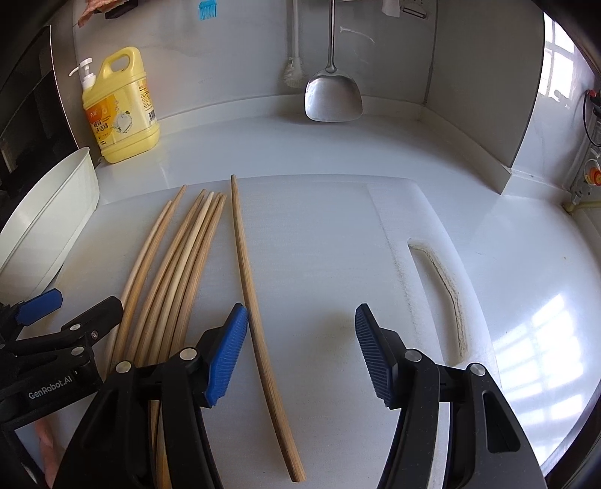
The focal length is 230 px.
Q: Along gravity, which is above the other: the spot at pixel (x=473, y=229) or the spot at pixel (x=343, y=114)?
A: spot at pixel (x=343, y=114)
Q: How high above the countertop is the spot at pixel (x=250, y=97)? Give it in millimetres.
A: 37
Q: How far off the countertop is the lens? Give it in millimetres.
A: 133
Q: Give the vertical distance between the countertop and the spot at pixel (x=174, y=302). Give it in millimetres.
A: 16
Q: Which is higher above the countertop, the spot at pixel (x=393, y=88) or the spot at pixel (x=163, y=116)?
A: spot at pixel (x=393, y=88)
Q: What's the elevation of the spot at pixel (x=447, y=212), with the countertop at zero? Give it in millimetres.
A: 0
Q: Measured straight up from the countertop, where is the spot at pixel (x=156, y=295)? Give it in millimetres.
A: 16
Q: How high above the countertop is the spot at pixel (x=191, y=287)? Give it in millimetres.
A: 16
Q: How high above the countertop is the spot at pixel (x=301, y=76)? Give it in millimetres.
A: 76
